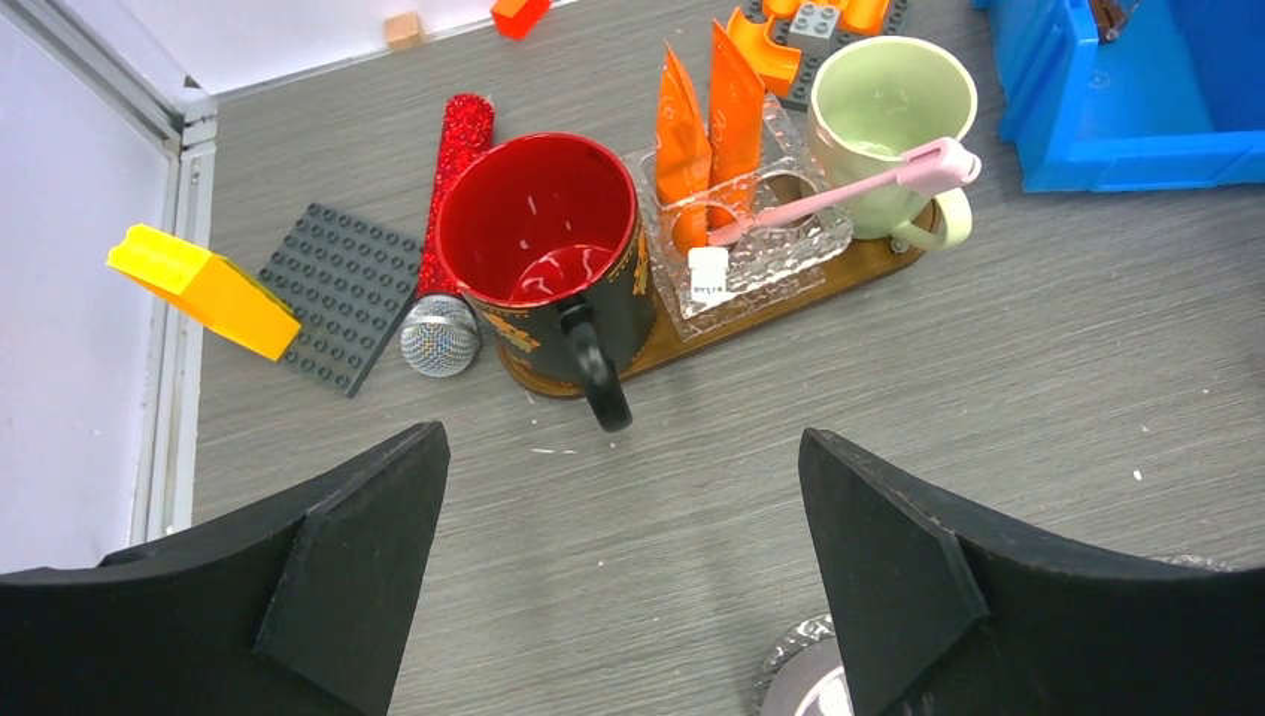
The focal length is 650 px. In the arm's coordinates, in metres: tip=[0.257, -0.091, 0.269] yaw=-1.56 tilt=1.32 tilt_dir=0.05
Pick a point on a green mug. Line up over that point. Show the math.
Green mug: pixel (894, 97)
Spot straight below the gripper: (681, 578)
Gap right in the picture ≈ 0.145 m
Gap up in the picture ≈ 0.268 m
Picture right, in the arm's axes = (cos(yaw), sin(yaw)) = (cos(-1.56), sin(-1.56)) = (0.011, -1.000)
Picture up, in the arm's axes = (-sin(yaw), cos(yaw)) = (1.000, 0.011)
Move = gap right × picture right + gap up × picture up = 0.145 × (0.011, -1.000) + 0.268 × (1.000, 0.011) = (0.270, -0.142) m
New position = tip + move = (0.257, -0.091) + (0.270, -0.142) = (0.527, -0.233) m
Distance to move = √(0.270² + (-0.142)²) = 0.305 m
Lined up before moving (within 0.02 m)? 0.305 ≥ 0.02, so no
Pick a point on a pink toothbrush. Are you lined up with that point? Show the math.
Pink toothbrush: pixel (937, 170)
Spot straight below the gripper: (681, 578)
Gap right in the picture ≈ 0.120 m
Gap up in the picture ≈ 0.138 m
Picture right, in the arm's axes = (cos(yaw), sin(yaw)) = (cos(-1.56), sin(-1.56)) = (0.011, -1.000)
Picture up, in the arm's axes = (-sin(yaw), cos(yaw)) = (1.000, 0.011)
Move = gap right × picture right + gap up × picture up = 0.120 × (0.011, -1.000) + 0.138 × (1.000, 0.011) = (0.139, -0.118) m
New position = tip + move = (0.257, -0.091) + (0.139, -0.118) = (0.396, -0.209) m
Distance to move = √(0.139² + (-0.118)²) = 0.182 m
Lined up (within 0.02 m)? 0.182 ≥ 0.02, so no
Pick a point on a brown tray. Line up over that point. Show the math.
Brown tray: pixel (867, 261)
Spot straight below the gripper: (681, 578)
Gap right in the picture ≈ 0.127 m
Gap up in the picture ≈ 0.188 m
Picture right, in the arm's axes = (cos(yaw), sin(yaw)) = (cos(-1.56), sin(-1.56)) = (0.011, -1.000)
Picture up, in the arm's axes = (-sin(yaw), cos(yaw)) = (1.000, 0.011)
Move = gap right × picture right + gap up × picture up = 0.127 × (0.011, -1.000) + 0.188 × (1.000, 0.011) = (0.189, -0.125) m
New position = tip + move = (0.257, -0.091) + (0.189, -0.125) = (0.446, -0.216) m
Distance to move = √(0.189² + (-0.125)²) = 0.227 m
Lined up before moving (within 0.02 m)? 0.227 ≥ 0.02, so no
